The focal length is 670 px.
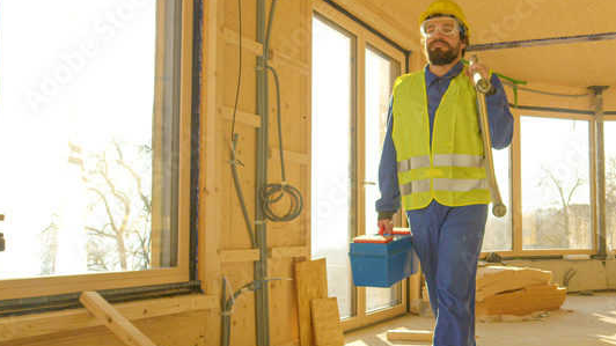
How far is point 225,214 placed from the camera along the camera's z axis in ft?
14.3

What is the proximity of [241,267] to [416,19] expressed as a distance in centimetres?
391

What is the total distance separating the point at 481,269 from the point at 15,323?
17.1 feet

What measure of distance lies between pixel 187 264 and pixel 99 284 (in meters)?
0.66

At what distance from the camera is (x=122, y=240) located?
3743mm

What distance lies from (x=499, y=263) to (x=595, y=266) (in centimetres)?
217

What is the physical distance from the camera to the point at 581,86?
10.2m

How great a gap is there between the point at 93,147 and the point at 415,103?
1.65m

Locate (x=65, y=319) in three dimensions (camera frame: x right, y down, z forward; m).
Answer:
(-1.06, 0.66, 3.15)

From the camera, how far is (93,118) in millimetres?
3593

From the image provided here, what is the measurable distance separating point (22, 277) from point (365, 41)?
4.18 metres

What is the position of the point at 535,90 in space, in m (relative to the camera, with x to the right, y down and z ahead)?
(3.52, -1.27, 10.02)

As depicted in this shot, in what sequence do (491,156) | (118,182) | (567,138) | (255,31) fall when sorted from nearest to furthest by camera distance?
1. (491,156)
2. (118,182)
3. (255,31)
4. (567,138)

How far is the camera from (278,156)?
492cm

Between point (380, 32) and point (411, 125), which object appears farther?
point (380, 32)

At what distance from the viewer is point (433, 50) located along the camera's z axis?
3.36 metres

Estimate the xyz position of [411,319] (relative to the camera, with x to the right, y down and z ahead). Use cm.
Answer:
(107, 152, 682)

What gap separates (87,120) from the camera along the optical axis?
356cm

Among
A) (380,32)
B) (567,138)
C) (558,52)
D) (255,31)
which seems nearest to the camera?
(255,31)

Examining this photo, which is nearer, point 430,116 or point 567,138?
point 430,116

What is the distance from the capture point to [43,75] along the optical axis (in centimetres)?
332

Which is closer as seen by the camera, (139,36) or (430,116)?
(430,116)

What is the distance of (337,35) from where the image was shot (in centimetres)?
610
